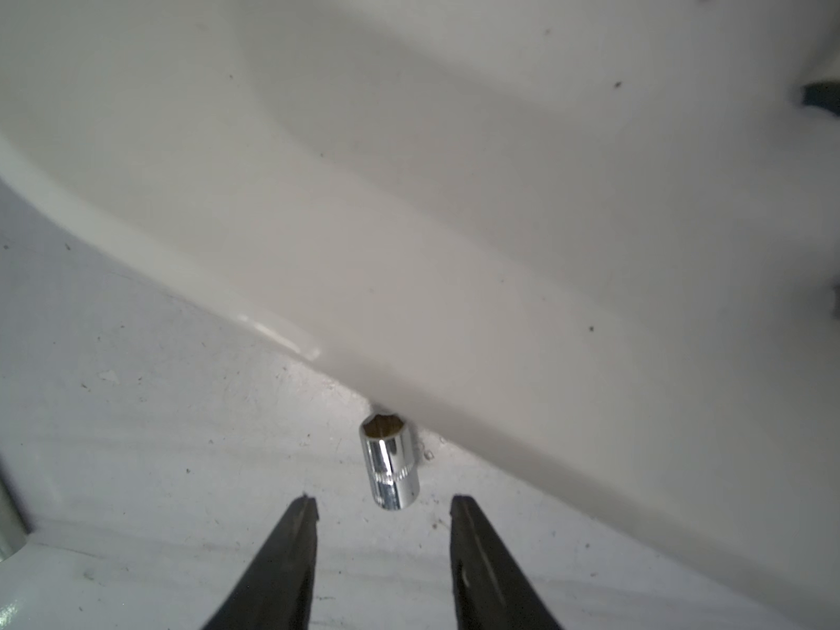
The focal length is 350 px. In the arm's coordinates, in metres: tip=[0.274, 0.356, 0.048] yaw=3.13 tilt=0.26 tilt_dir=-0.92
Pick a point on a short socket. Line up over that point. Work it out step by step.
Short socket: pixel (384, 431)
Where the gripper would land: (399, 454)
Error right in the image: about -0.005 m
Error up in the image: about 0.008 m
Image right, in the arm's axes = (cos(yaw), sin(yaw)) = (cos(3.13), sin(3.13)) = (-1.000, 0.012)
Image up, in the arm's axes = (-sin(yaw), cos(yaw)) = (-0.012, -1.000)
Move = error right * image right + error up * image up = -0.005 * (-1.000, 0.012) + 0.008 * (-0.012, -1.000) = (0.005, -0.008) m
Goal = tip + move = (0.274, 0.356) + (0.005, -0.008) = (0.279, 0.348) m
Length of the move = sqrt(0.005^2 + (-0.008)^2) = 0.009 m
Lined up already (within 0.02 m)? 0.009 < 0.02, so yes
